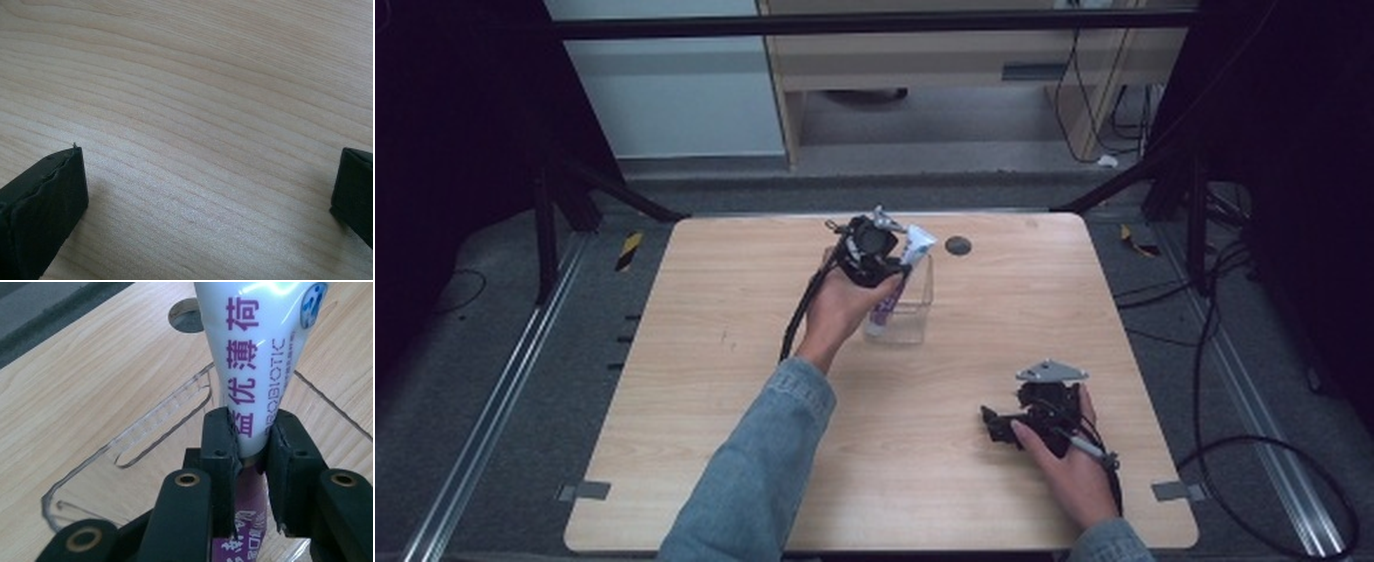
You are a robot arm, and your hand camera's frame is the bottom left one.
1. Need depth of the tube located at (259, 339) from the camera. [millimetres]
69 millimetres
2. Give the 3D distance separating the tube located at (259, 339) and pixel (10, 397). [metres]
0.274 metres
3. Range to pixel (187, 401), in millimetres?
132 millimetres
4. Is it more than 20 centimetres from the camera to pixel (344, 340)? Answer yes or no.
yes
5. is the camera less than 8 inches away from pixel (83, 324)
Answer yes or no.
no
